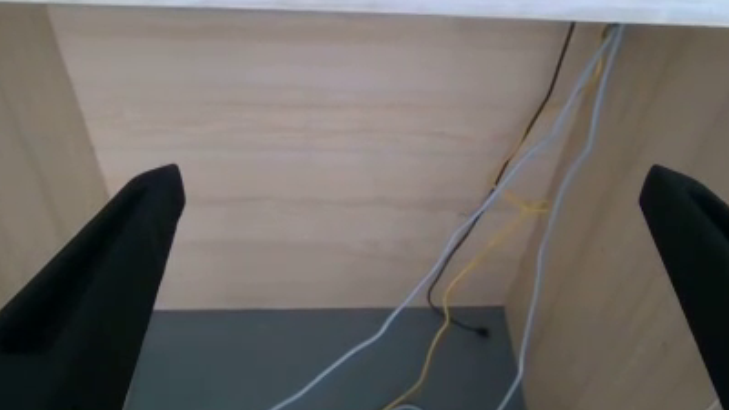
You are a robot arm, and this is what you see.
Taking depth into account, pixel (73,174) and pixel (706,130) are 30.6 inches apart.
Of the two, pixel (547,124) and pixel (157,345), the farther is pixel (157,345).
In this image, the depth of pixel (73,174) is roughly 32.4 inches.
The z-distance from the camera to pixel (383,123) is 34.6 inches.
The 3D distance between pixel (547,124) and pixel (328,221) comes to 15.4 inches.
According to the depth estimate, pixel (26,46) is 27.2 inches from the camera.
